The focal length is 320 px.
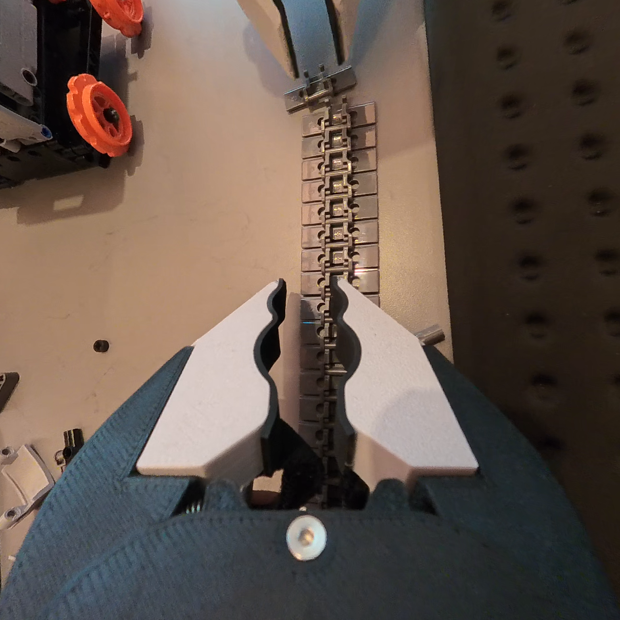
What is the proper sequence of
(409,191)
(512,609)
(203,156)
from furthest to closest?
(203,156), (409,191), (512,609)

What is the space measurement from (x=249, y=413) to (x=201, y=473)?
0.052ft

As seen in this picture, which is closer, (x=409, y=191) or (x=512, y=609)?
(x=512, y=609)

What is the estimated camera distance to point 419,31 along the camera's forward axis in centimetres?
16.4

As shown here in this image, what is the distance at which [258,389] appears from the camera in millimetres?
80

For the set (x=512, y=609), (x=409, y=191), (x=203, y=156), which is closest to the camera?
(x=512, y=609)

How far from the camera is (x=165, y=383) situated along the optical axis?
0.081 m

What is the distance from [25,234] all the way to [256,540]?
0.890ft

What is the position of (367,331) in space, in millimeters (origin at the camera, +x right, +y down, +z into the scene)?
(18, 7, 100)

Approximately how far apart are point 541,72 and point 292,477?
0.196 metres

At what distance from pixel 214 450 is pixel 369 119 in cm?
16.7

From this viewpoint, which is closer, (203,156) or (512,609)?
(512,609)

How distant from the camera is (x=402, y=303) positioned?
0.149 metres

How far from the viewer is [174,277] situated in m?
0.185

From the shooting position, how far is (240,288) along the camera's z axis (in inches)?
6.80

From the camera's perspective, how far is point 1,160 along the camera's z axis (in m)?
0.190

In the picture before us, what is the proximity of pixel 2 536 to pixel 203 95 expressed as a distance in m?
0.298

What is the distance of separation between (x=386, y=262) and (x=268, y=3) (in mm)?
118

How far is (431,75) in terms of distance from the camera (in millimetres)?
154

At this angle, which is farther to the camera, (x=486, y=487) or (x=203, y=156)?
(x=203, y=156)

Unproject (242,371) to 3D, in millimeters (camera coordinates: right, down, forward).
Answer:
(-18, 17, 85)

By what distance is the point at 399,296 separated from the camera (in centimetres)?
15.0

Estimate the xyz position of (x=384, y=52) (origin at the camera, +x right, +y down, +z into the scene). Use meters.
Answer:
(0.038, -0.132, 0.167)
